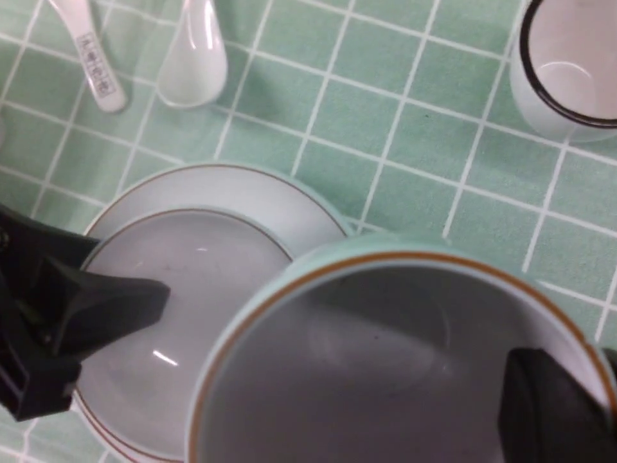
| depth margin point x=98, y=110 over point x=152, y=366 | 2.5 inches |
| point x=69, y=440 depth estimate | 13.8 inches |
| sensor-to-point x=601, y=101 distance | 12.1 inches |
| camera depth of point x=375, y=24 | 13.7 inches |
